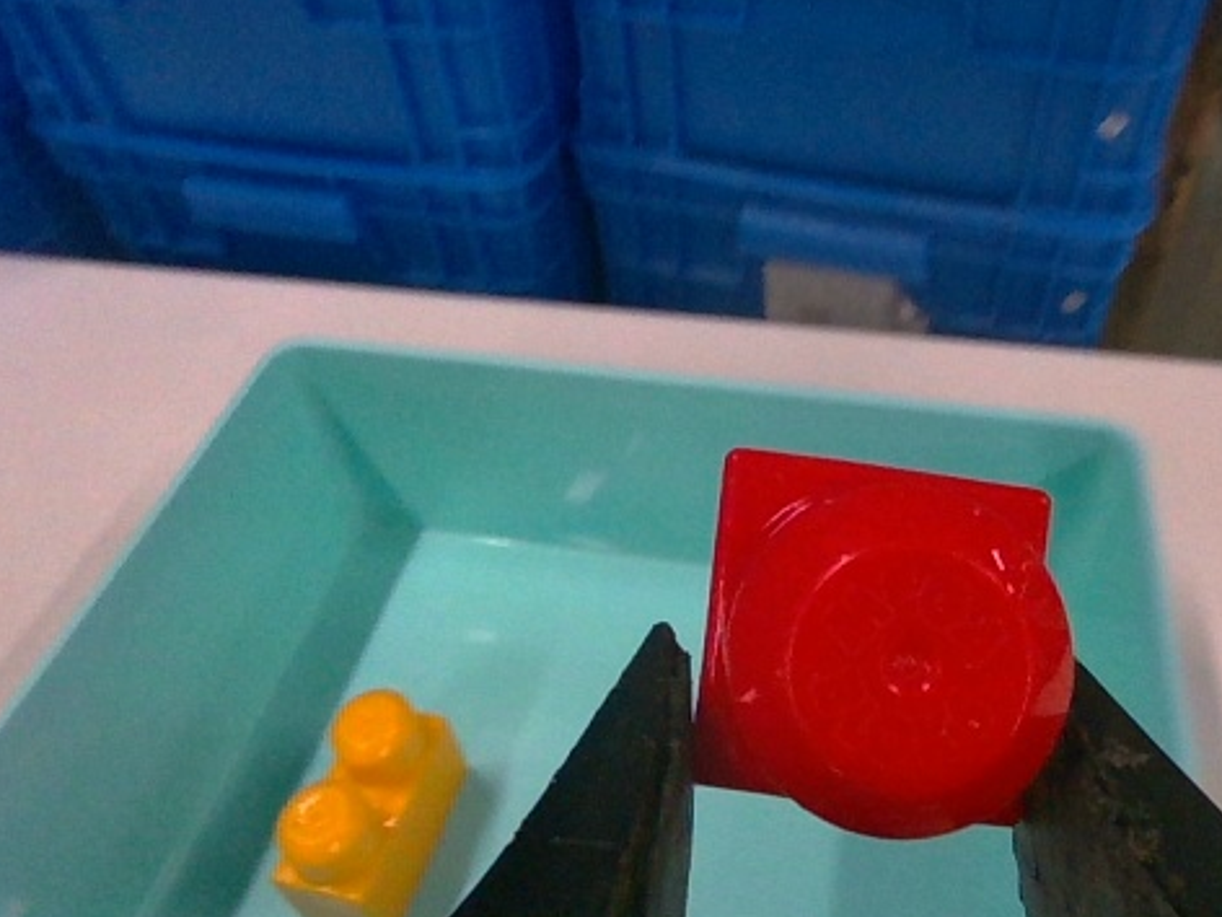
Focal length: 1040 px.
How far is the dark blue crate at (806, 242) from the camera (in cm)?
58.3
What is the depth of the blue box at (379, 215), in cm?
64.3
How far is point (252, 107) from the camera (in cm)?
55.8
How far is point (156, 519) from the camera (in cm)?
32.0
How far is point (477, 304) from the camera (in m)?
0.558
